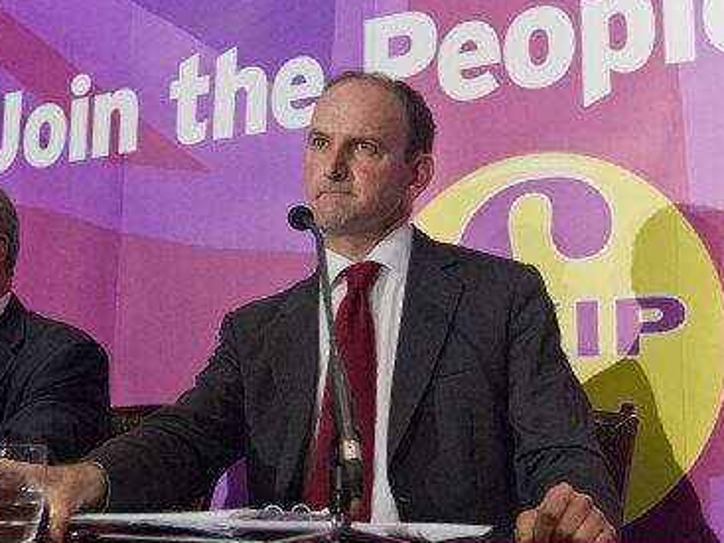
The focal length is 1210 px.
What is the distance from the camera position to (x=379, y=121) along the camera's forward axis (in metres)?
2.20

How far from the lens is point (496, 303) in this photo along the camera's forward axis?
2.02 meters

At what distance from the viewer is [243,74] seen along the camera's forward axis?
3235 mm

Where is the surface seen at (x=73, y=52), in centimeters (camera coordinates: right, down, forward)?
(-87, -66, 362)

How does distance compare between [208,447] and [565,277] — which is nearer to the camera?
[208,447]

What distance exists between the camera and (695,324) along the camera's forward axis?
97.0 inches

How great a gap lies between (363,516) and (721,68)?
127cm

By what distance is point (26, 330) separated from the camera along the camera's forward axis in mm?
2640

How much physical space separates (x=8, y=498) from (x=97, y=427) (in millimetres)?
1048

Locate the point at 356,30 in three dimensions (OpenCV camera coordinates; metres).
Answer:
(-0.02, -0.61, 3.04)

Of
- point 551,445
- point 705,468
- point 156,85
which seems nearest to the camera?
point 551,445

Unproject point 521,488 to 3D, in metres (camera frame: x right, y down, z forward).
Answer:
(0.25, 0.34, 1.88)

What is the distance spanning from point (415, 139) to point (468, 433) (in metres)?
0.59

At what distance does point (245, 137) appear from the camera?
3.20 metres

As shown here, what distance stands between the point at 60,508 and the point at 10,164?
240cm

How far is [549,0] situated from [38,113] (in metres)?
1.67

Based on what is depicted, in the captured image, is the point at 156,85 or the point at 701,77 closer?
the point at 701,77

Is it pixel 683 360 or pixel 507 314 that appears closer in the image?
pixel 507 314

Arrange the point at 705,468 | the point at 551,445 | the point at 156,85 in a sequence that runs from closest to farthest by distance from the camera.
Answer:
1. the point at 551,445
2. the point at 705,468
3. the point at 156,85

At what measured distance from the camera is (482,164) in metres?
2.80

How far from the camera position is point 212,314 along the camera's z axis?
10.4 feet

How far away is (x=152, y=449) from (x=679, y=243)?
1242 millimetres

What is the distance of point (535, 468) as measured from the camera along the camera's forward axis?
1.77m
